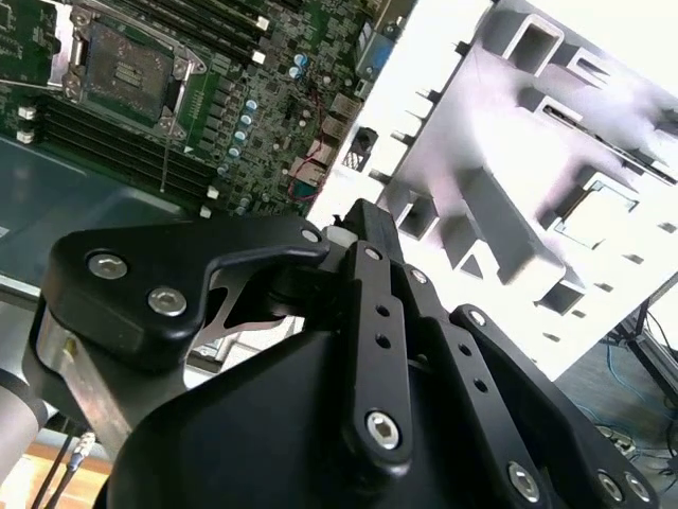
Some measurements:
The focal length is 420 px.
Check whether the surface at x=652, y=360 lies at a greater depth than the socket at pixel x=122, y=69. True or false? true
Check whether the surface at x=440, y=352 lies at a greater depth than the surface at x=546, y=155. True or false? false
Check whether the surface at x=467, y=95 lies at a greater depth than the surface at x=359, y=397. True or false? true
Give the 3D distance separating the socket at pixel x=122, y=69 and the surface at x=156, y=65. 26 mm or so.
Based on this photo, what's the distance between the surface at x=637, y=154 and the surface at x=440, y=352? Roughly 356 mm.
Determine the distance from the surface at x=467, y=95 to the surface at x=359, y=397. 316 mm
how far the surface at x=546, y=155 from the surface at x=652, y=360 It comes to 1007 mm.
